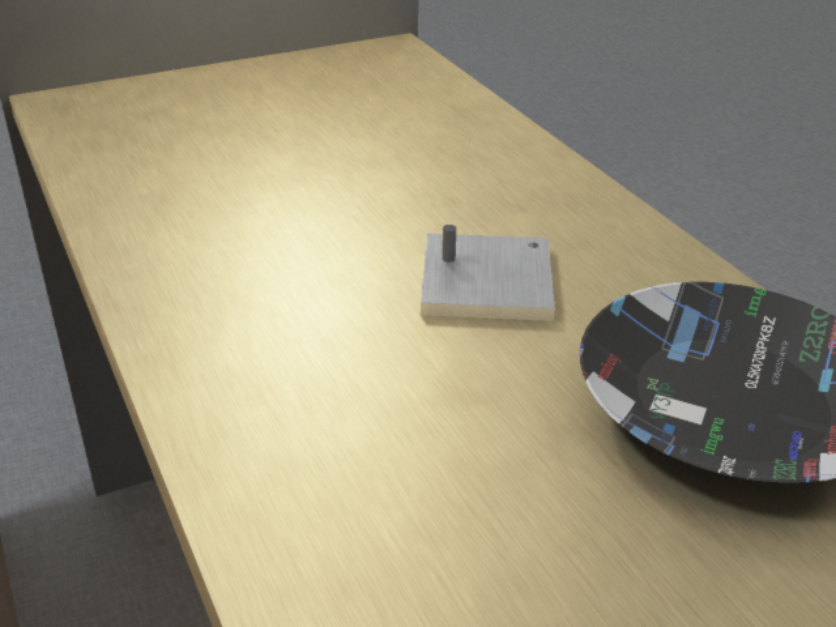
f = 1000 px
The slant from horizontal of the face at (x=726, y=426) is 0 degrees.
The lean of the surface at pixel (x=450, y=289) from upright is 90 degrees.
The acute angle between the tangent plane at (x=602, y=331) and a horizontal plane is 33 degrees.
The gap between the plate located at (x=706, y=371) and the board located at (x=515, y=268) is 5 centimeters.
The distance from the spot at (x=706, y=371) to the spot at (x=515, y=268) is 20 centimeters.
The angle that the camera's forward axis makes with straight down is 55 degrees.
